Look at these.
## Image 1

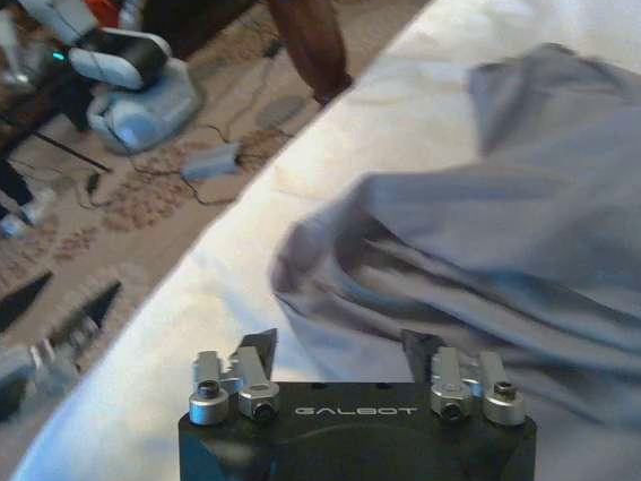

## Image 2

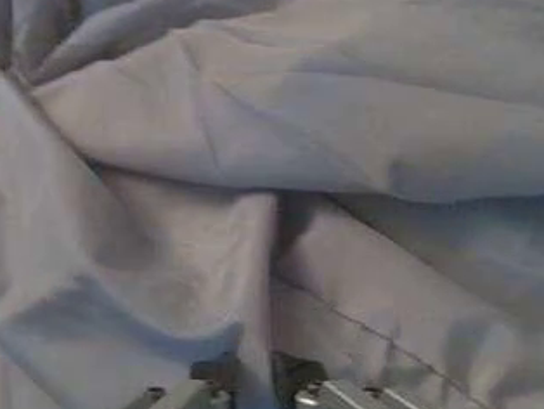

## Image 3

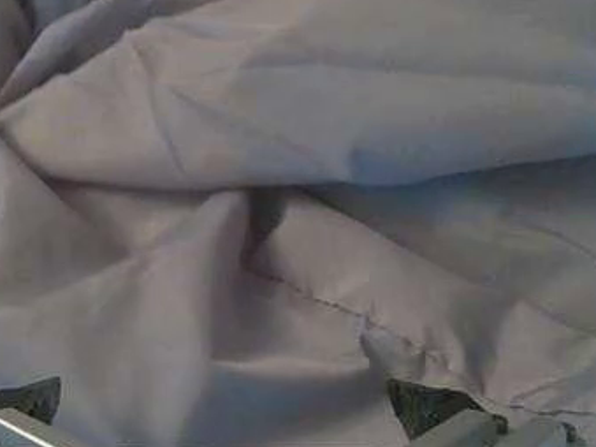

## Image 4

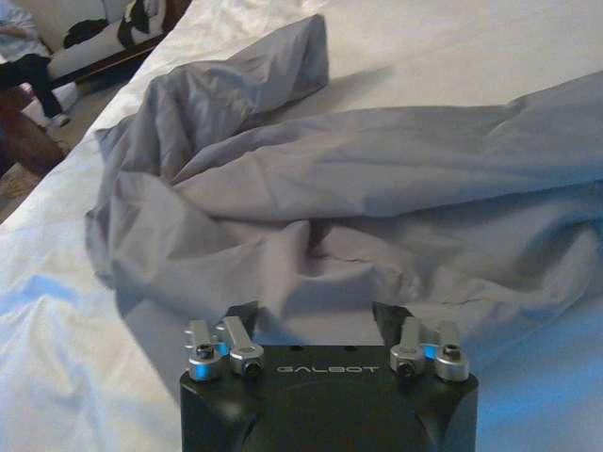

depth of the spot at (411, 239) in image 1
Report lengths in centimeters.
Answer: Estimated at 30.9 cm.
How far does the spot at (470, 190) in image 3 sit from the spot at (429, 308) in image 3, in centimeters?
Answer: Looks like 4.9 cm.
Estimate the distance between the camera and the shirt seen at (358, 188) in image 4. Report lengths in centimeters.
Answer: It's about 28.7 cm away.
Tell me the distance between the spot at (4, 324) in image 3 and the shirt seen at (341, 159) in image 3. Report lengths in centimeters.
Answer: The distance is about 14.6 cm.
